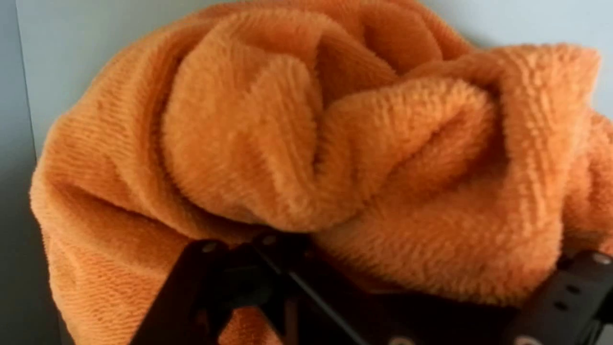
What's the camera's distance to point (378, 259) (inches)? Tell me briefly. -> From the viewpoint of this photo, point (378, 259) is 3.9 in away.
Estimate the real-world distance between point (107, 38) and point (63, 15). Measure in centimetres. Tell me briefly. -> The segment joining point (107, 38) and point (63, 15) has a length of 4.7 cm.
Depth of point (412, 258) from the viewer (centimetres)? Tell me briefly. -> Point (412, 258) appears at a camera distance of 9.6 cm.
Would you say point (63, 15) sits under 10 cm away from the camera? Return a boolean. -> false
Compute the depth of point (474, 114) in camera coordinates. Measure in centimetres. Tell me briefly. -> Point (474, 114) is at a depth of 9.3 cm.
